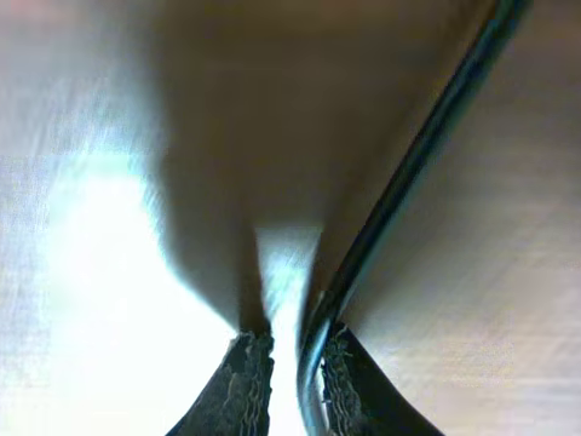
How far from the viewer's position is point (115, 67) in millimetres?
66

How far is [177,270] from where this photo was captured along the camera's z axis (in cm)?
8.5

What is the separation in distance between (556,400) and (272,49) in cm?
12.1

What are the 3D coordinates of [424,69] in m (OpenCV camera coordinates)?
(0.023, -0.026, 0.069)

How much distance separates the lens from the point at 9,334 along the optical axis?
91 millimetres

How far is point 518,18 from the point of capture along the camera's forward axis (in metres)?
0.07

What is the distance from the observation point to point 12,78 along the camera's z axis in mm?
66

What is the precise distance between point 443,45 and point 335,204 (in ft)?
0.11

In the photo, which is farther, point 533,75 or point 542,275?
point 542,275

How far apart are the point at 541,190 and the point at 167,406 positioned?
0.10 m

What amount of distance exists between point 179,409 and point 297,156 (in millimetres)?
78

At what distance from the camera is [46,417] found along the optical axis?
0.10 m

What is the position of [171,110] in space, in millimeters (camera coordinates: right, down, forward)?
(-21, -19, 70)

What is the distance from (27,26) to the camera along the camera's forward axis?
0.204 ft

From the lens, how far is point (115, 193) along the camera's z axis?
7.6cm

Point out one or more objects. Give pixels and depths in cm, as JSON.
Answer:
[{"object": "charger", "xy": [415, 158], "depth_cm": 7.7}, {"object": "blurred wooden counter", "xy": [573, 242], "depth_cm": 8.8}]
